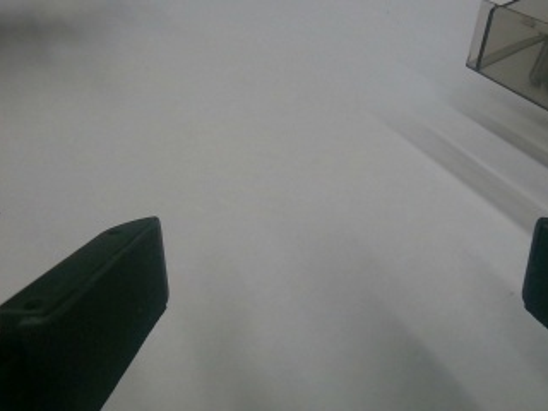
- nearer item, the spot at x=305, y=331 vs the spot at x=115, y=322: spot at x=115, y=322
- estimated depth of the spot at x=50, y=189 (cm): 18.8
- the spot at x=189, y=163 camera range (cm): 19.2
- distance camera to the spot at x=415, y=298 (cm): 13.0
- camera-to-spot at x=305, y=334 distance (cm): 12.6
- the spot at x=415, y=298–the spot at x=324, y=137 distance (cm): 9.9
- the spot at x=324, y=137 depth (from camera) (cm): 19.6
